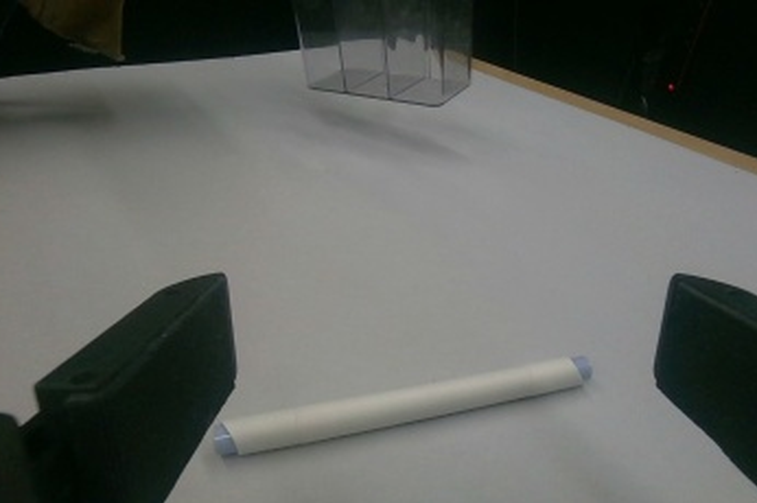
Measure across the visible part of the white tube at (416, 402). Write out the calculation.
Actual size ≈ 14.9 cm
Endpoints: (214, 442), (592, 369)
Size in the image = √((592 - 214)² + (442 - 369)²) = 385 px
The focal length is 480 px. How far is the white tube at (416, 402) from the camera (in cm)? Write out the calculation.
Depth = focal length × actual size / size in the image = 480 × 14.9 / 385 = 18.6 cm
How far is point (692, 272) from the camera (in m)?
0.271
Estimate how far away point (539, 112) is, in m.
0.485
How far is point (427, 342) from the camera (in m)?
0.216
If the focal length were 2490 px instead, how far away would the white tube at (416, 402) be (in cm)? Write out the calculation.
Depth = focal length × actual size / size in the image = 2490 × 14.9 / 385 = 96.4 cm
